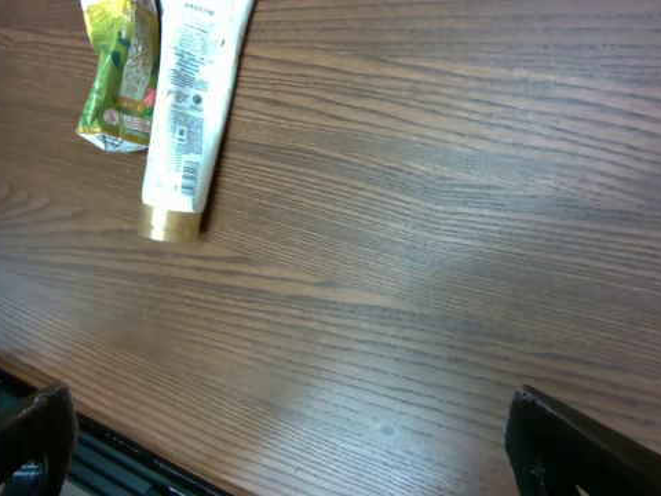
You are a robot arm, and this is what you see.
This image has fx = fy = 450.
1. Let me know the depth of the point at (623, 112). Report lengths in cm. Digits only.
27.3
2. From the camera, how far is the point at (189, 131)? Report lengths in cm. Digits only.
32.5
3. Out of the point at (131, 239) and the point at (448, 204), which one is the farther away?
point at (131, 239)
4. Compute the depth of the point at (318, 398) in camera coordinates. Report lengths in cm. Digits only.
34.5
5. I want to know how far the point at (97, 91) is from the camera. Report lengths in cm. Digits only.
32.3
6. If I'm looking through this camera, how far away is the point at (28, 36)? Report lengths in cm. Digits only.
42.1
